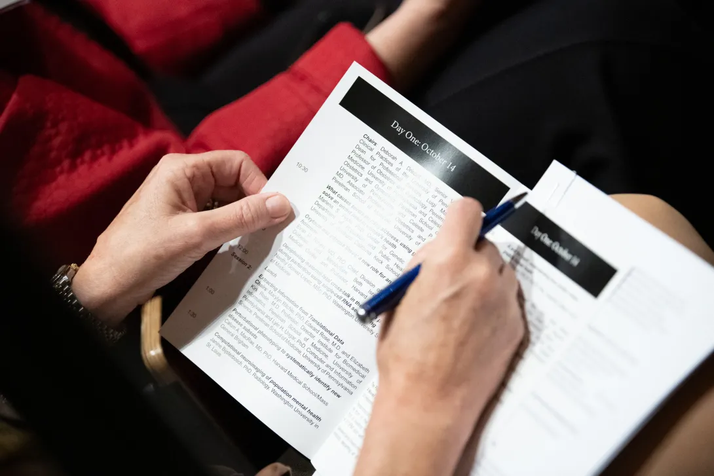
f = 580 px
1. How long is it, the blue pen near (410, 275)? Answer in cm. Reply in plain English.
The true length of the blue pen near (410, 275), not its pixel size, is 13.3cm.
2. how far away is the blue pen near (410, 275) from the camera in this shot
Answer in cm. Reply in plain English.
The scene depth at the blue pen near (410, 275) is 37.2cm.
